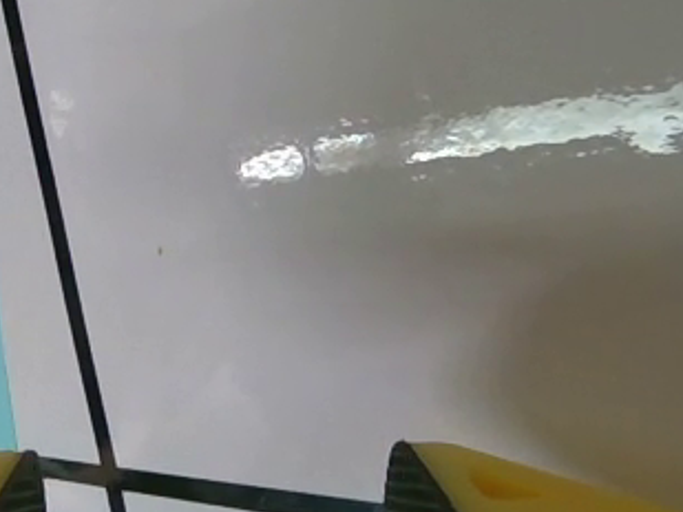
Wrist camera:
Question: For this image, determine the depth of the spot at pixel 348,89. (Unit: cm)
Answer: 10.6 centimeters

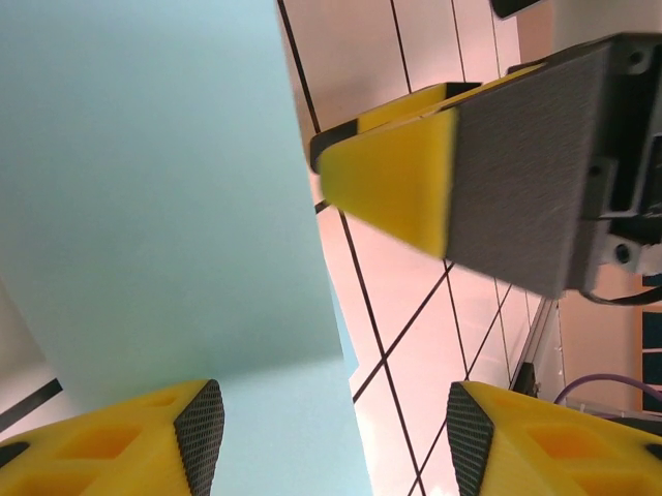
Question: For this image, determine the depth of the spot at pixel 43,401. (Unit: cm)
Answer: 10.4 centimeters

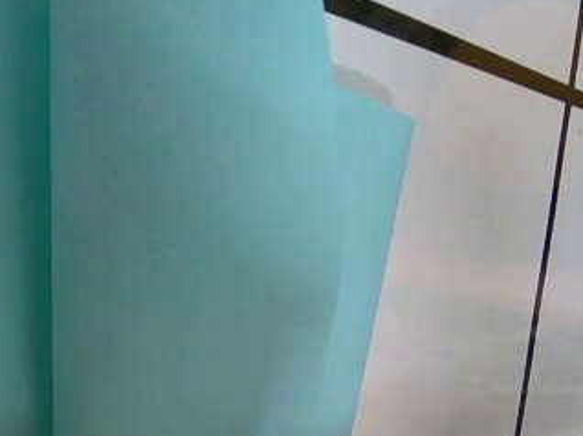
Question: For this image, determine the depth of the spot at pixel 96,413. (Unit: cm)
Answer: 7.4 centimeters

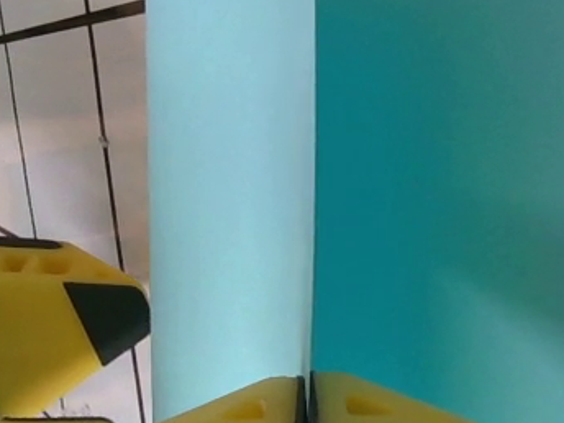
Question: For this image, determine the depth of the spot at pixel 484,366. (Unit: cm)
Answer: 11.2 centimeters

